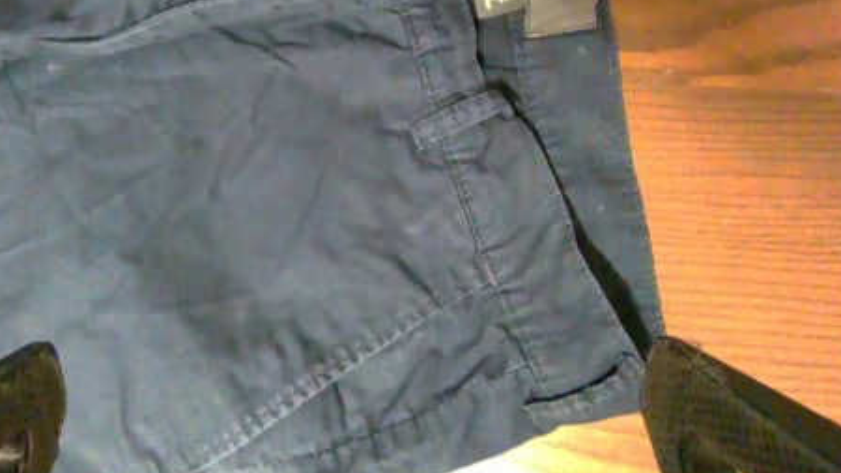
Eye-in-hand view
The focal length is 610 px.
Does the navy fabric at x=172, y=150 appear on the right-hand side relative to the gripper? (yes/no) no
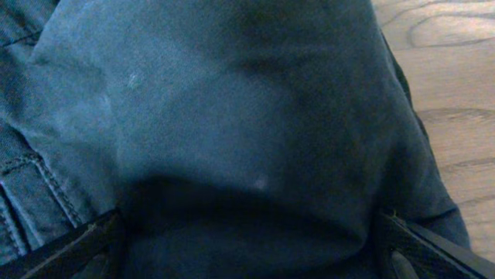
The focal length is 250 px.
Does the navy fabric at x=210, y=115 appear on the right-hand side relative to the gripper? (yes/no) no
